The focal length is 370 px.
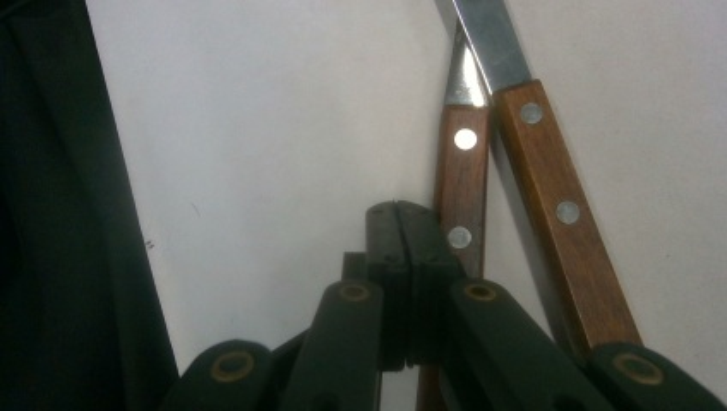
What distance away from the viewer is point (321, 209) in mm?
116

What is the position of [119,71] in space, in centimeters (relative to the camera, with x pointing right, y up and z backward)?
(-8.8, 4.9, -13.4)

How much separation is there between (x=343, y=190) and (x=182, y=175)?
2.21 inches

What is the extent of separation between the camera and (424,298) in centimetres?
7.4

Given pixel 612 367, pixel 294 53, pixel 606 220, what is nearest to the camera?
pixel 612 367

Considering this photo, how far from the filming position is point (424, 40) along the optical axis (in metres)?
0.116

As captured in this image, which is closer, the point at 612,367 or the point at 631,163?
the point at 612,367

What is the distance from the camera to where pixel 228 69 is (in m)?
0.126

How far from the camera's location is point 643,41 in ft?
0.346

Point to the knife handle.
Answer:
(558, 213)

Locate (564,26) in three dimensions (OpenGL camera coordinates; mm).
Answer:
(60, 53, -110)

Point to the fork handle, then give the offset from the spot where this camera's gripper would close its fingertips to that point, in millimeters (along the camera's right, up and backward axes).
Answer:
[462,184], offset (18, 12, 10)

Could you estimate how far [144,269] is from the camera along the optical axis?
0.126m

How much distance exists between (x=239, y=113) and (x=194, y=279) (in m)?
0.057

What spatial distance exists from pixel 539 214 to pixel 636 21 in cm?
6.5

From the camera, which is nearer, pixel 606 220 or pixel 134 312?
pixel 606 220

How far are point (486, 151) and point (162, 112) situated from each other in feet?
0.357

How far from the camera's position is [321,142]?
0.389ft

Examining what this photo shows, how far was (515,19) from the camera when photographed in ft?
0.367
